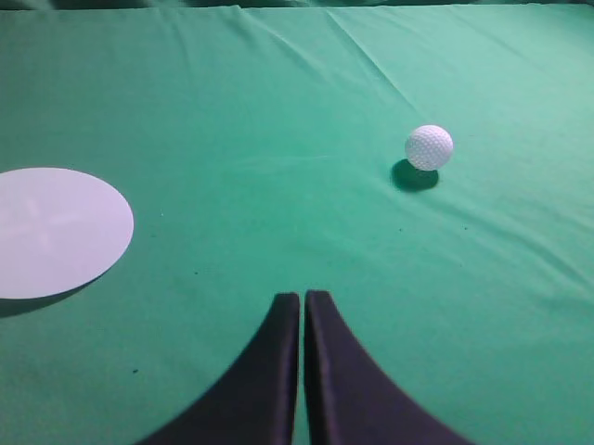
**Tell me which of the flat white round plate located at x=56, y=230 and pixel x=384, y=167 is more distant from the lens.**
pixel x=384, y=167

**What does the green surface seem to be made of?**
Fabric or a thin sheet

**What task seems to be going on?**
Probably picking up the ball

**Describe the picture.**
A white dimpled ball and a flat white disc lie on a green surface, with the dark gripper at the bottom edge.

**Camera distance of pixel x=375, y=209, in inches? Leave out the unit.**
14.4

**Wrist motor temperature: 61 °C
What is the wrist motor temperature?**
61 °C

